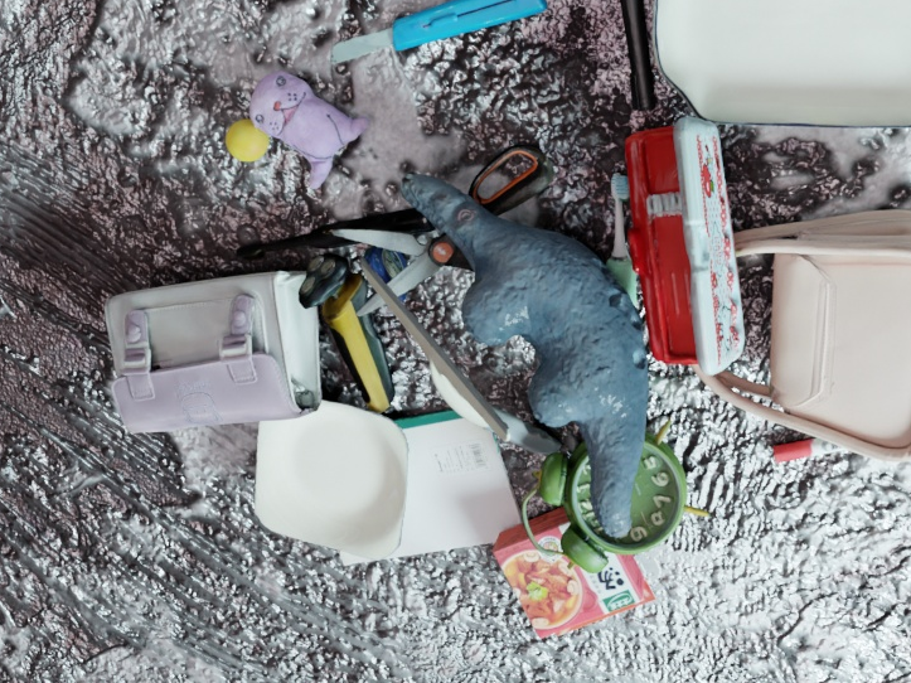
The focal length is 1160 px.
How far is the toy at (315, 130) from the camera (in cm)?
107.0
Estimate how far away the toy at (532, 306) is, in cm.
99.0
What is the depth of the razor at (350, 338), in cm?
111.8
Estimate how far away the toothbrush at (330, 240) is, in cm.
110.8
